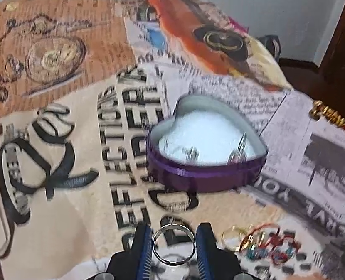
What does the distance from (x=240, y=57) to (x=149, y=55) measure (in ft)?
0.938

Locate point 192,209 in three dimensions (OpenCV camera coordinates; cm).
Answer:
(1.5, 5.4, 19.3)

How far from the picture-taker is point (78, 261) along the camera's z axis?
139 millimetres

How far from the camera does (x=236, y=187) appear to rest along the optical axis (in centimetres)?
21.0

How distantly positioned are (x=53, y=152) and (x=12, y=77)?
288 millimetres

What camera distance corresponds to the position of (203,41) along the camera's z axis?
632mm

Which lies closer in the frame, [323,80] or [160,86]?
[160,86]

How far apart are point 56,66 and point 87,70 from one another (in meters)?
0.076

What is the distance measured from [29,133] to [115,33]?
13.31 inches

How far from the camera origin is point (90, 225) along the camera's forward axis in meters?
0.159

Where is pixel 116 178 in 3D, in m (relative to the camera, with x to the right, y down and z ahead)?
(-0.044, 0.030, 0.198)

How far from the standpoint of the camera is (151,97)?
0.914 feet

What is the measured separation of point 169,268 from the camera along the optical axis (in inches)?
5.64

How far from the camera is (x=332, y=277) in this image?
14.2cm

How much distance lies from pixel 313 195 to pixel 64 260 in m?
0.215

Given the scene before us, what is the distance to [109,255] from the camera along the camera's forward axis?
0.143 meters

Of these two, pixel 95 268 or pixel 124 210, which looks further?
pixel 124 210

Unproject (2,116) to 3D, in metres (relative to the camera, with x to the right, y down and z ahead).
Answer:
(-0.286, -0.047, 0.364)

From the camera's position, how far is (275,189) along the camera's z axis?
21.1 cm

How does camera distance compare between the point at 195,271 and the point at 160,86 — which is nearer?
the point at 195,271

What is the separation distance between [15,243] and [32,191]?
54mm

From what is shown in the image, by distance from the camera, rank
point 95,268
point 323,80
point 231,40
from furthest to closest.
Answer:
point 323,80 → point 231,40 → point 95,268

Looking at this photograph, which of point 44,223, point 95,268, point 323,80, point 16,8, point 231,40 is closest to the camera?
point 95,268
